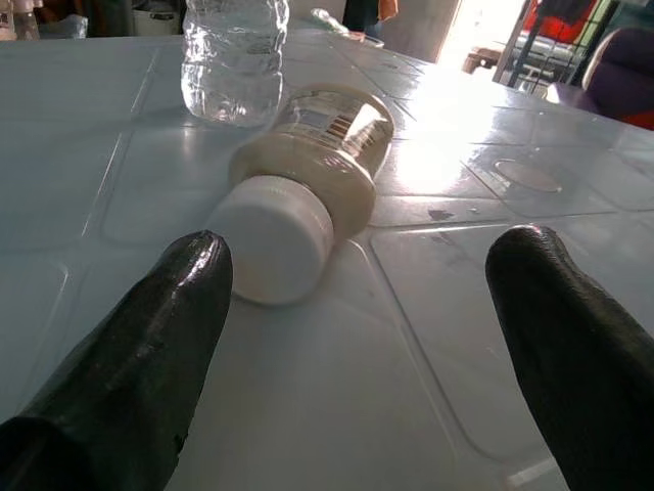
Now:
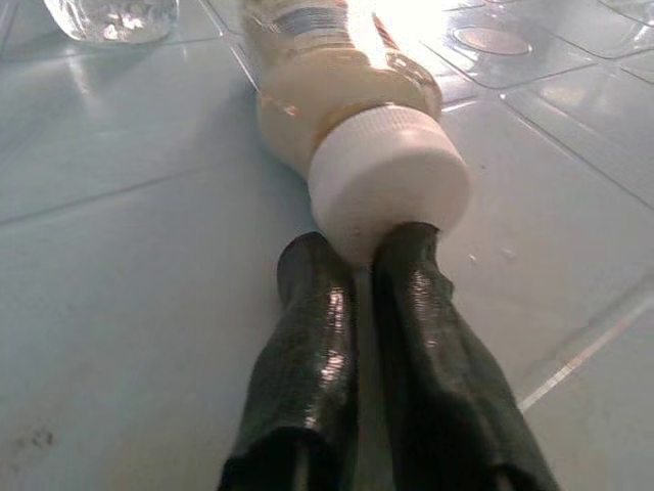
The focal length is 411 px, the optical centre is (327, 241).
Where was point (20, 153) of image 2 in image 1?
[146, 194]
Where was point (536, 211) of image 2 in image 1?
hidden
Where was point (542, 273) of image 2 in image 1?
hidden
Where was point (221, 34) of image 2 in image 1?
hidden
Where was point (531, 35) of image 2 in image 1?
[562, 178]
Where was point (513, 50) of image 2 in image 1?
[544, 188]
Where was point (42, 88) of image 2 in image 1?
[165, 148]
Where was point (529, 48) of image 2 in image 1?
[559, 189]
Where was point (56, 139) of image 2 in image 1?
[173, 189]
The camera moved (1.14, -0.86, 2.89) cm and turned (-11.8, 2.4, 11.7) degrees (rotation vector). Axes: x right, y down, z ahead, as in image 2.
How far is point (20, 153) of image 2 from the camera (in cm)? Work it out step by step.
In image 1: (146, 194)
Lens distortion: small
Corrected for the turn = (146, 194) rotated by (11.8, -2.4, -11.7) degrees = (103, 146)
Disparity in x = 103 - 20 = 83 px
Pixels from centre = 103 - 327 = -224 px
Depth = (focal length × move right - pixels from centre × move ahead) / disparity = (411 × 1.14 - (-224) × 2.89) / 83 = (468.54 - (-647.36)) / 83 = 1115.9 / 83 = 13.4 cm
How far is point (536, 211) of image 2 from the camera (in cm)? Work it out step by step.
In image 1: hidden, so can't triangulate
Estimated depth ≈ 13.6 cm
